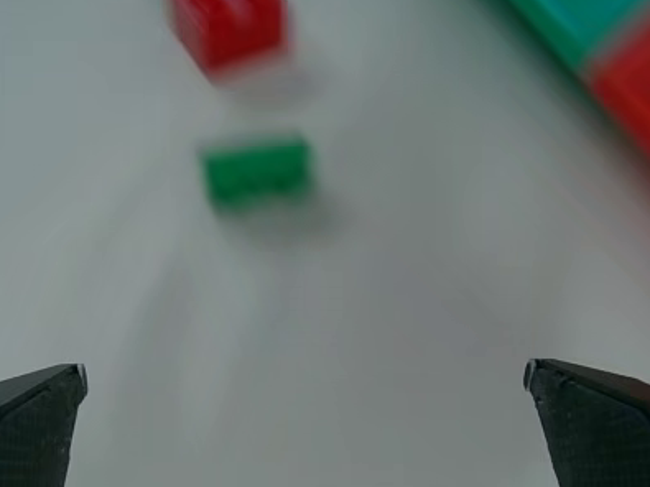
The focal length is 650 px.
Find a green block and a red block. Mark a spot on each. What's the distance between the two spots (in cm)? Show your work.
Green block: at (246, 178), depth ≈ 19.9 cm
Red block: at (227, 10), depth ≈ 21.1 cm
Gap across the image ≈ 5.8 cm
Depth gap = 21.1 - 19.9 = 1.2 cm
Distance = √(gap across the image² + depth gap²) = √(5.8² + 1.2²) = 5.9 cm
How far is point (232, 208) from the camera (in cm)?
20.6
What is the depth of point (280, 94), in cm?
23.0
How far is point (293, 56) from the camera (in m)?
0.24
